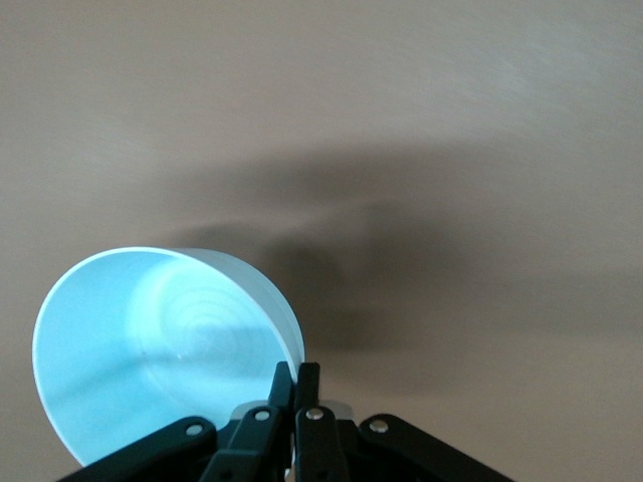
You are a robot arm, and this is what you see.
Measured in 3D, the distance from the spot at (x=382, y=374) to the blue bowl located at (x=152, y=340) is 12.8 centimeters.
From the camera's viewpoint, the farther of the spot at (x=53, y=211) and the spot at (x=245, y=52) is the spot at (x=53, y=211).
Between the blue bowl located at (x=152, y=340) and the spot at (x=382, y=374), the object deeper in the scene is the spot at (x=382, y=374).
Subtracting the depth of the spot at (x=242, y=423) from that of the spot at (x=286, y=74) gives 8.2 centimeters.
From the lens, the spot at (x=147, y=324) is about 19.1 centimeters away.
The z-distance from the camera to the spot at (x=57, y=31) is 21.9 centimeters.
